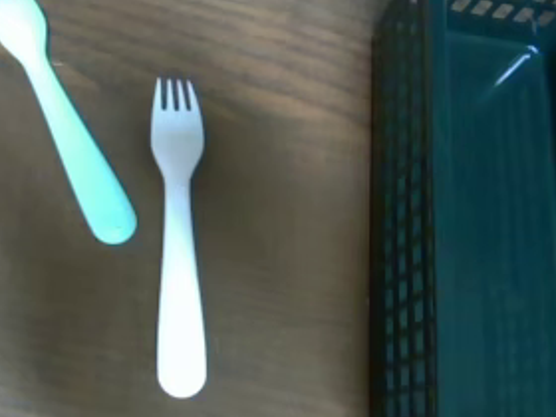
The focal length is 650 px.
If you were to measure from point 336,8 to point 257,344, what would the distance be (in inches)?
7.65

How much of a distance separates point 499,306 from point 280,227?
0.116m

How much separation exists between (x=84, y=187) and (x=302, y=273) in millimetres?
113

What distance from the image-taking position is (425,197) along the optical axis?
10.60 inches

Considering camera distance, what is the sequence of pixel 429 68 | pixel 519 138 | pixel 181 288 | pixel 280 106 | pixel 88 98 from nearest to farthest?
pixel 429 68
pixel 181 288
pixel 88 98
pixel 280 106
pixel 519 138

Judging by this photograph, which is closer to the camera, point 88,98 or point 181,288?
point 181,288

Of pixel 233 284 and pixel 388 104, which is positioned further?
pixel 388 104

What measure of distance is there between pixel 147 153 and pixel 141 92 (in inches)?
1.34

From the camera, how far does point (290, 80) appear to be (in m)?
0.354

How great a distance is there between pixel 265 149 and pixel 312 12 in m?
0.089

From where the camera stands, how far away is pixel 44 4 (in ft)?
1.077

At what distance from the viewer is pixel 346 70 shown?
1.200ft

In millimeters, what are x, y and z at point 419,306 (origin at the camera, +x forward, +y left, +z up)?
(264, -54, -39)

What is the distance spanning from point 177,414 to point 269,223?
0.102 m

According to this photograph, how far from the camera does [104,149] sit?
1.018 feet

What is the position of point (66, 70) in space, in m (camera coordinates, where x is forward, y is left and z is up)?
(0.319, 0.107, 0.070)

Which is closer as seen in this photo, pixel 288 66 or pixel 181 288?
pixel 181 288

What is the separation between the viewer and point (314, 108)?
35.2 cm

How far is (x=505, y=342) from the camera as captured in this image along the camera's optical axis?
1.097 ft

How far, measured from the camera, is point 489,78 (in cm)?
38.7

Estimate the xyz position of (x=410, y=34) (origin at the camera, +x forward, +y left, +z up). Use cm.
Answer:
(31.5, -5.8, 7.8)

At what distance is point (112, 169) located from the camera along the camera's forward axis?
30.5 cm

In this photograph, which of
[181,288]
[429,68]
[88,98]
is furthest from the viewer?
[88,98]
